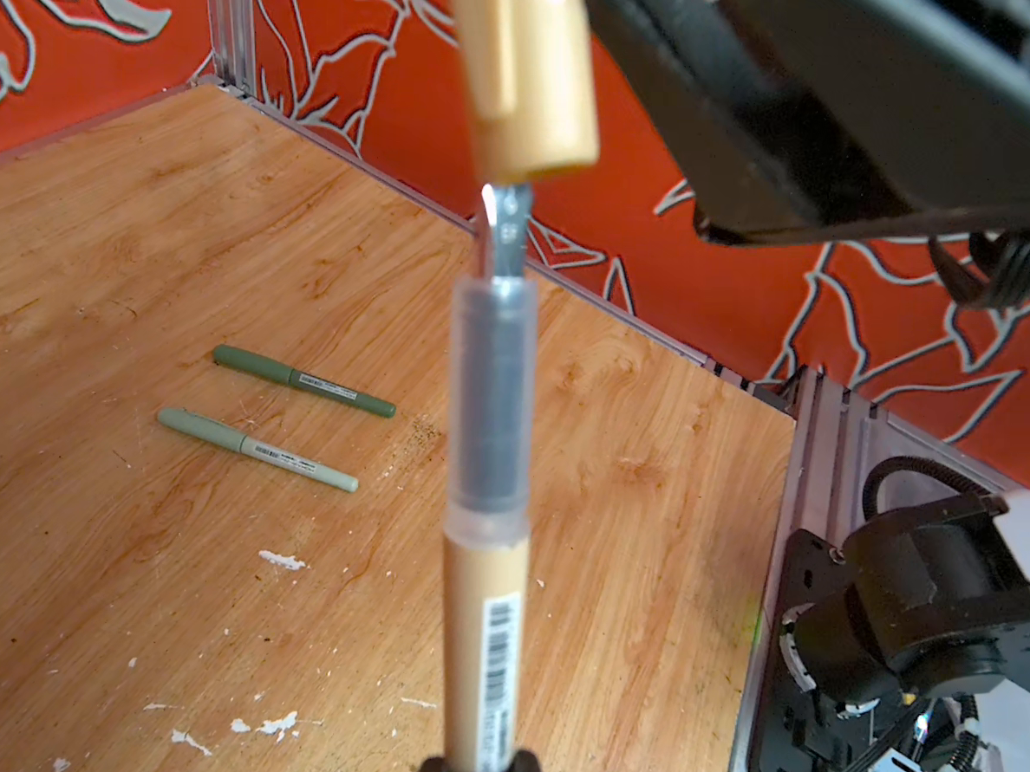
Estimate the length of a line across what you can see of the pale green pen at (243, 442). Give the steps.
Real span ≈ 14.0 cm
Edge pixels: (160, 413), (358, 483)
Apparent span = √((358 − 160)² + (483 − 413)²) = 210 px
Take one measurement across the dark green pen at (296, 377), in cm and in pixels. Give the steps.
Real span ≈ 14.0 cm
Edge pixels: (214, 351), (396, 410)
Apparent span = √((396 − 214)² + (410 − 351)²) = 191 px
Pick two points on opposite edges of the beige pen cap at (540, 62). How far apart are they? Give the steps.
Real span ≈ 1.2 cm
Edge pixels: (465, 70), (590, 57)
Apparent span = √((590 − 465)² + (70 − 57)²) = 126 px
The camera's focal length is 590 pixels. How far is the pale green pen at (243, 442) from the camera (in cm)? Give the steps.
Distance = focal length × real span ÷ apparent span = 590 × 14.0 ÷ 210 = 39.3 cm
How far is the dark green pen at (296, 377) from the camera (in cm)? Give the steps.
Distance = focal length × real span ÷ apparent span = 590 × 14.0 ÷ 191 = 43.2 cm
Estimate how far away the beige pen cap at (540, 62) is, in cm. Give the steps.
Distance = focal length × real span ÷ apparent span = 590 × 1.2 ÷ 126 = 5.6 cm
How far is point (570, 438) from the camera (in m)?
0.475
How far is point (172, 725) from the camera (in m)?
0.301
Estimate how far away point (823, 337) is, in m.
0.590
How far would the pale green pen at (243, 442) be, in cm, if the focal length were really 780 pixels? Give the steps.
Distance = focal length × real span ÷ apparent span = 780 × 14.0 ÷ 210 = 52.0 cm
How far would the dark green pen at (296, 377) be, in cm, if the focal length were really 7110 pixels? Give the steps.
Distance = focal length × real span ÷ apparent span = 7110 × 14.0 ÷ 191 = 521.2 cm
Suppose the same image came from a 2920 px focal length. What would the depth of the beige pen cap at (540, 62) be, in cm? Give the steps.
Distance = focal length × real span ÷ apparent span = 2920 × 1.2 ÷ 126 = 27.8 cm
